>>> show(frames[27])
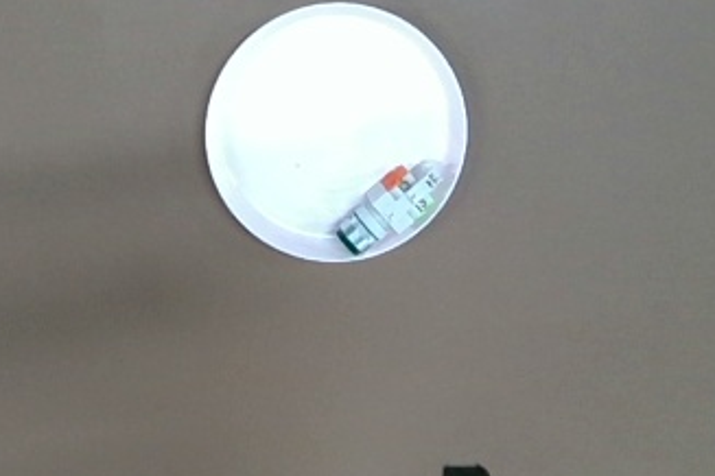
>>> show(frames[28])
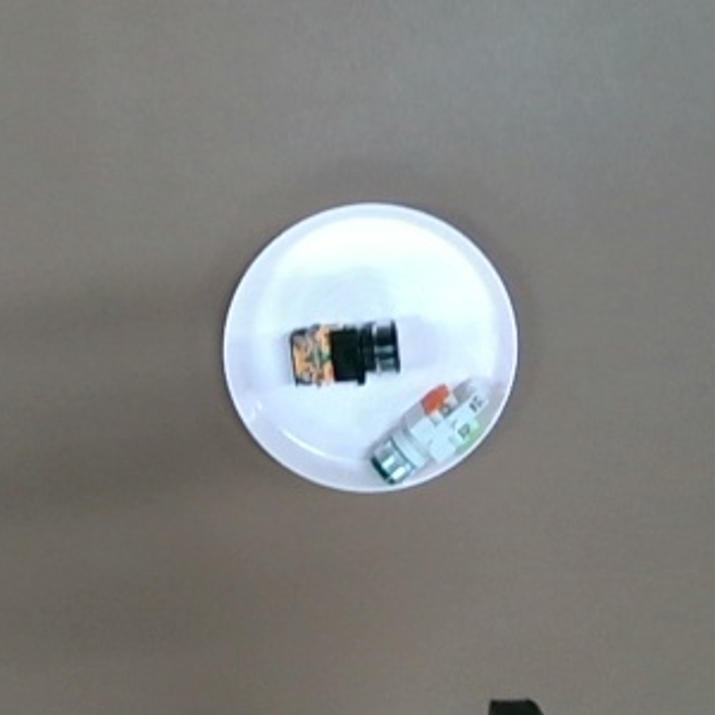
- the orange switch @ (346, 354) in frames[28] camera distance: 575 mm
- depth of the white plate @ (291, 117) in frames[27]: 607 mm
